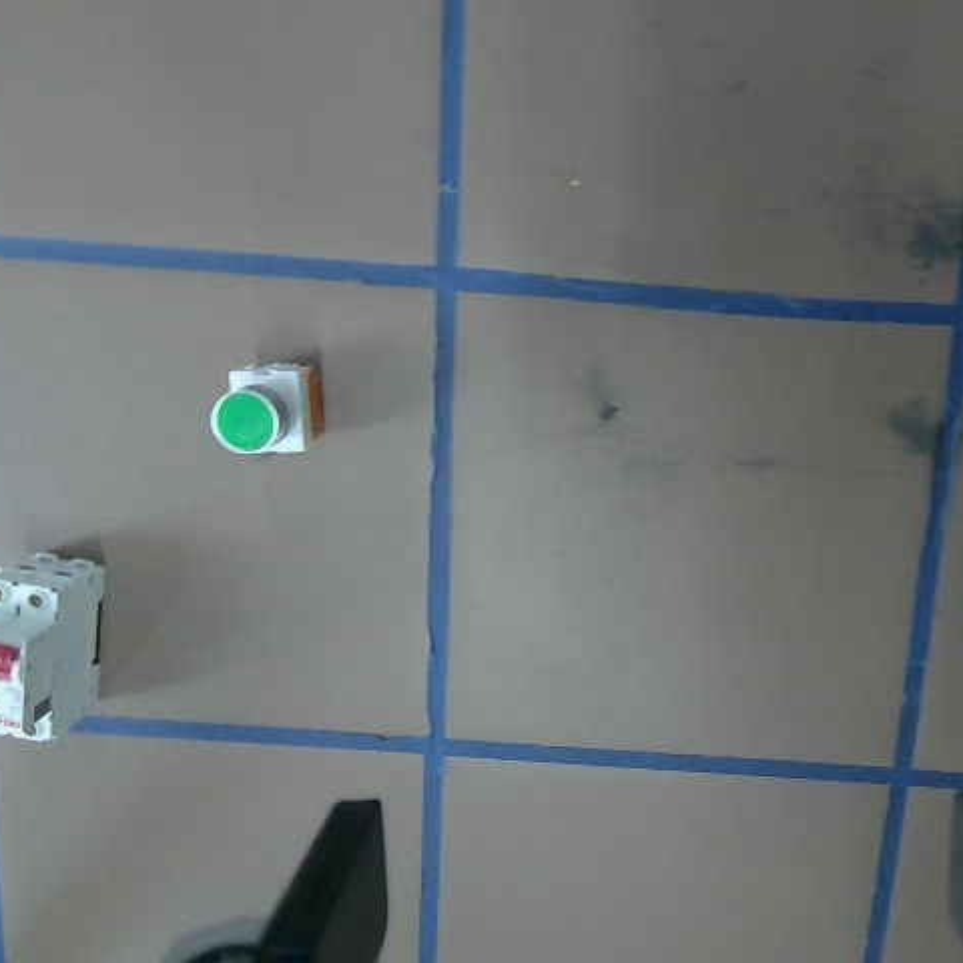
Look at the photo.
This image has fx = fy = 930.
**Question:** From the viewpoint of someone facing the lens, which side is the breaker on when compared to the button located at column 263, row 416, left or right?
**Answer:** Right

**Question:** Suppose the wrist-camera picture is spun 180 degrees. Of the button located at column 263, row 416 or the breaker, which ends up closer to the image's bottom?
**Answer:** The button

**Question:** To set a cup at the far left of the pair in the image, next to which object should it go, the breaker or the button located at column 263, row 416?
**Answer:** The breaker

